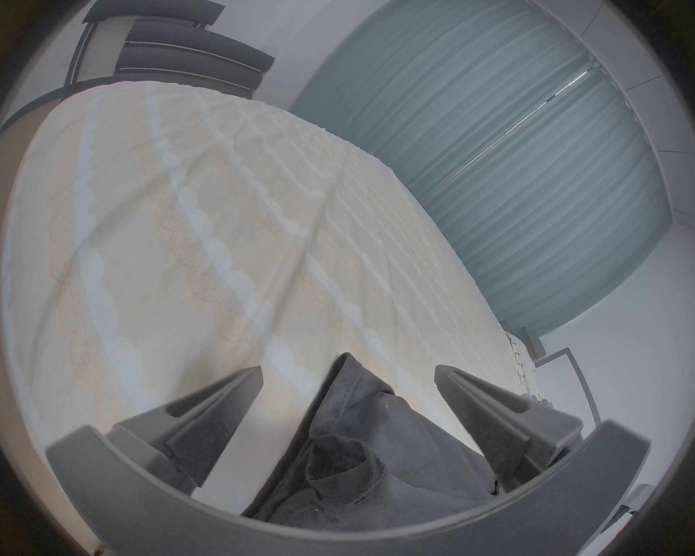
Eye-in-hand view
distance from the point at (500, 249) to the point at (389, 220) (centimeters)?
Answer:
Close to 134.6 cm.
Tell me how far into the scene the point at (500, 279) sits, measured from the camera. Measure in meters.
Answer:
It's about 1.273 m away.
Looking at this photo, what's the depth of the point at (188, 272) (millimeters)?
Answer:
About 91 mm.
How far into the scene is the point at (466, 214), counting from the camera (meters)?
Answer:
I'd say 1.217 m.
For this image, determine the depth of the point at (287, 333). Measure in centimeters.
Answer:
I'd say 11.8 cm.
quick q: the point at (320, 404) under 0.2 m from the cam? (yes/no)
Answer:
Yes.
